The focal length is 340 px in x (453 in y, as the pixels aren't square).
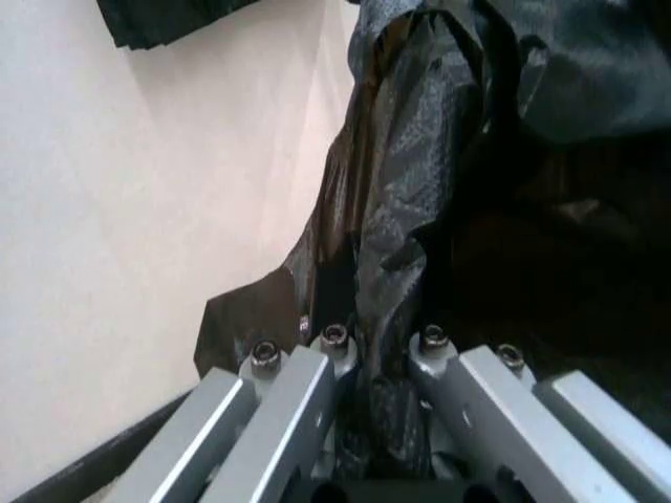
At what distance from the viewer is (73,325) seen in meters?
0.392

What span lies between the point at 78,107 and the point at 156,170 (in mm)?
81

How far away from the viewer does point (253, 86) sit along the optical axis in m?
0.389

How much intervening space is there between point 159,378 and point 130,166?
22.6 centimetres

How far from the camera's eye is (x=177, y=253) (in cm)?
41.7

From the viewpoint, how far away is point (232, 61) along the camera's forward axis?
0.371 metres

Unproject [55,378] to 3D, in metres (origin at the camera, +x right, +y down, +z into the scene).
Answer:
(-0.335, 0.110, 0.404)

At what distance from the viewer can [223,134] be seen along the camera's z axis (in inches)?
15.50

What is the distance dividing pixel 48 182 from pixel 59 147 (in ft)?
0.100

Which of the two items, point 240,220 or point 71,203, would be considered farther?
point 240,220

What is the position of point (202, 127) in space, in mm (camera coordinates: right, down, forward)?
(-147, -110, 381)

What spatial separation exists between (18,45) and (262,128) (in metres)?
0.224

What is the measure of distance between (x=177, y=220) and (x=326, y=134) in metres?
0.204

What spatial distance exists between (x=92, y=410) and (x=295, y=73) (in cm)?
41.5

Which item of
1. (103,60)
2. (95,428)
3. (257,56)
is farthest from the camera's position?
(95,428)

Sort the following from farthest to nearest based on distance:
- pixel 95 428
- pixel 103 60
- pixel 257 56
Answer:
pixel 95 428 → pixel 257 56 → pixel 103 60

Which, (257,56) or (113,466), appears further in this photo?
(113,466)

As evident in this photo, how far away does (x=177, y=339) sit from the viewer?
1.503ft

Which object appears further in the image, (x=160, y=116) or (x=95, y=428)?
(x=95, y=428)

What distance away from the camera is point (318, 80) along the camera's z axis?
0.419 meters

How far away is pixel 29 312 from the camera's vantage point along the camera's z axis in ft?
1.206

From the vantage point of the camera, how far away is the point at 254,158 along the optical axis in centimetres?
41.9

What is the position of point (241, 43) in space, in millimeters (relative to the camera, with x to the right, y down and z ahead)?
(-100, -175, 368)
